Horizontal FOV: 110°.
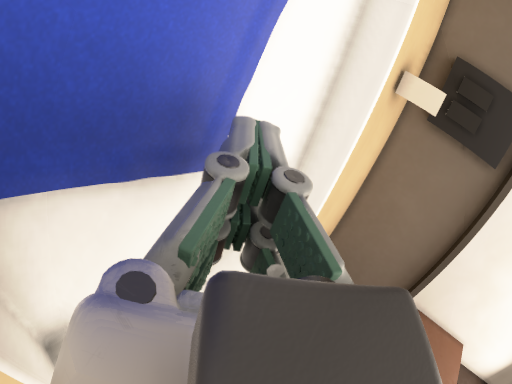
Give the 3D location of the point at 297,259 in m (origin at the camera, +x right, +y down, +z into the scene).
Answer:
(0.013, 0.021, 0.082)

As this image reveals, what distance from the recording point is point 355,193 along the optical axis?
42.28 inches

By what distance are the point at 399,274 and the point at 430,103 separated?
34.00 inches

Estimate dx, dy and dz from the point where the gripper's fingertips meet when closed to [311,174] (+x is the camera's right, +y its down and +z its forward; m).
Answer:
(0.069, -0.011, 0.164)

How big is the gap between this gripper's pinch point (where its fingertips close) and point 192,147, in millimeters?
41

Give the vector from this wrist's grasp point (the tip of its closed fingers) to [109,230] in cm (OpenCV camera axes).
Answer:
(-8.2, 3.2, 0.7)

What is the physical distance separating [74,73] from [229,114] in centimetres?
9.8

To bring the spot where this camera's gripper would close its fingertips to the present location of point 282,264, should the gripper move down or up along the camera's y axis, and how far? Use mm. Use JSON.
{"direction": "down", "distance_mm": 39}

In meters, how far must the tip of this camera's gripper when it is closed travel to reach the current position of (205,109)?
0.045

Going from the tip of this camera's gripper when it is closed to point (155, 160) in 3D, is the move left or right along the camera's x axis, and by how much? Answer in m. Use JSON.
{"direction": "left", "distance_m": 0.048}

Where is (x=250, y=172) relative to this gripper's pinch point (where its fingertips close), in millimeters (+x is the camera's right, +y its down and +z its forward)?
(4, 1, -37)

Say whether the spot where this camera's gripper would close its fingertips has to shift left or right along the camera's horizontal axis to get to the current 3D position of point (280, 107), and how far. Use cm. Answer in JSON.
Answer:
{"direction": "right", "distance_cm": 2.6}

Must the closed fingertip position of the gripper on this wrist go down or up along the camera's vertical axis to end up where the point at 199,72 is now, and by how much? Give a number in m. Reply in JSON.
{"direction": "up", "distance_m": 0.052}

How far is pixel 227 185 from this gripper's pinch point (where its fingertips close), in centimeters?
5.4

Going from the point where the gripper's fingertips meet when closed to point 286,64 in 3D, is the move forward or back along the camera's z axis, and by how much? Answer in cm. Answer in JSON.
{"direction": "forward", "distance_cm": 4.4}

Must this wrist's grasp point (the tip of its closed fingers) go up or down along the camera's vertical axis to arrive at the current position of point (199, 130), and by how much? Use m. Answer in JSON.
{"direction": "up", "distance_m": 0.027}

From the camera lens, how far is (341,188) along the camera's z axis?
71.4 centimetres

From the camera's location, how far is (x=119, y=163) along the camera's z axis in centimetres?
11.7

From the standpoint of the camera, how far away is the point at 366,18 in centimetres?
20.0

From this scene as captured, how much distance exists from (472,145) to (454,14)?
18.65 inches
